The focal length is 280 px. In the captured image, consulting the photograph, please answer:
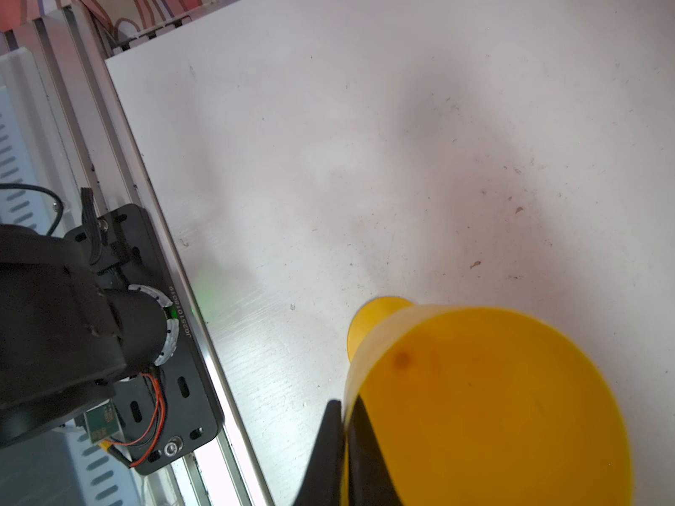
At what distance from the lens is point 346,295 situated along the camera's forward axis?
0.25m

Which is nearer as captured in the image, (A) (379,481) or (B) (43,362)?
(A) (379,481)

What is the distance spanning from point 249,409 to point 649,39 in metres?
0.51

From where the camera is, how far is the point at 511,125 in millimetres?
270

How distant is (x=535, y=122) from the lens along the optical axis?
27.0 centimetres

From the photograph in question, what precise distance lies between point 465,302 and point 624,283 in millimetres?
144

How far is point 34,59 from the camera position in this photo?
27.9 centimetres

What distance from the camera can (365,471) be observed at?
0.207ft

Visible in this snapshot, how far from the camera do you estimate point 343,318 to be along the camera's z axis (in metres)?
0.24

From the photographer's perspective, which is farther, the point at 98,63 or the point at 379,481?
the point at 98,63

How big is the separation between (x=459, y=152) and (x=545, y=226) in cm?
10.0

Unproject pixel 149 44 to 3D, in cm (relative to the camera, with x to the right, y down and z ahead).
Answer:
(-18.6, -19.5, 28.3)

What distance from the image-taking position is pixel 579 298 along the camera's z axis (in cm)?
24.7

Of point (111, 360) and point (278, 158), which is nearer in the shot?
point (111, 360)

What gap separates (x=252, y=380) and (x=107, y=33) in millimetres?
375

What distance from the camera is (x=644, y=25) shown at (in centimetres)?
28.5

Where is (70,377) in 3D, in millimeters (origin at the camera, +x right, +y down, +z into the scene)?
(-112, 49, 120)
